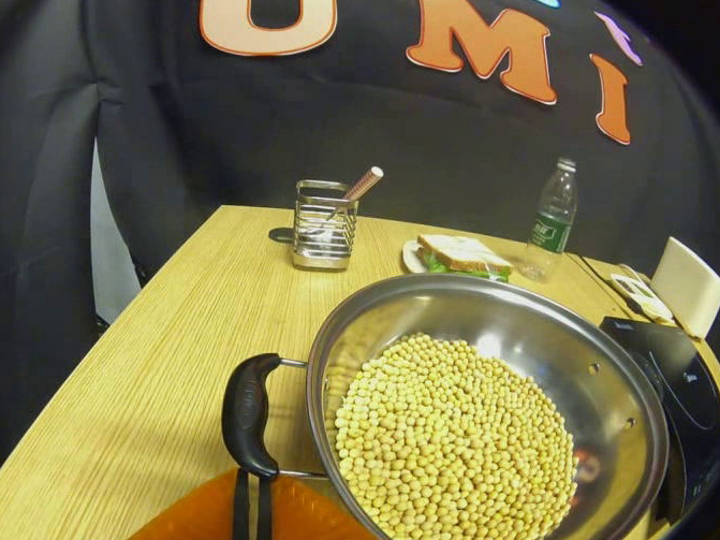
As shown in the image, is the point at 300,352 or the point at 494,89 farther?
the point at 494,89

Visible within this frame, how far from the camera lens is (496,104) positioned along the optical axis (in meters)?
0.60

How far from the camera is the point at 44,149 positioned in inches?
14.43

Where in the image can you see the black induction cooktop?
[687, 406]

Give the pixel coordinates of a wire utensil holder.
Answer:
(324, 224)

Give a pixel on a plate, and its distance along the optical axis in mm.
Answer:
(413, 259), 481 mm

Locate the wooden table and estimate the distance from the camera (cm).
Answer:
(167,383), 19.0 cm

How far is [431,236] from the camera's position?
19.65 inches

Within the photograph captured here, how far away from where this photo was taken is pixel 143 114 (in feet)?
1.78

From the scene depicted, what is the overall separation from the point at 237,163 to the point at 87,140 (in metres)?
0.32

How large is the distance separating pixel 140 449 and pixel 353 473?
4.90 inches

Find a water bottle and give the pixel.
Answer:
(553,217)

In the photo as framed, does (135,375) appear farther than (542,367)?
No

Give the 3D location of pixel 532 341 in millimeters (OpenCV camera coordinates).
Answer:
(173, 70, 297)

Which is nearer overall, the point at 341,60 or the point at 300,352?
the point at 300,352

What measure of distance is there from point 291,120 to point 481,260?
1.553 feet

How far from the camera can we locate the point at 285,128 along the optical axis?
0.64m

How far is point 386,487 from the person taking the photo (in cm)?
15.8

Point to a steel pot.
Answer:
(530, 325)

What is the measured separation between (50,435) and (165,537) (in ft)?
0.46

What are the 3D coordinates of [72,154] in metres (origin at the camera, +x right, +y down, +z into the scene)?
(-0.488, -0.265, 0.424)

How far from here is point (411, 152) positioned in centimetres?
67.2

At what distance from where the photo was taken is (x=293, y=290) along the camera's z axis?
34.3 cm
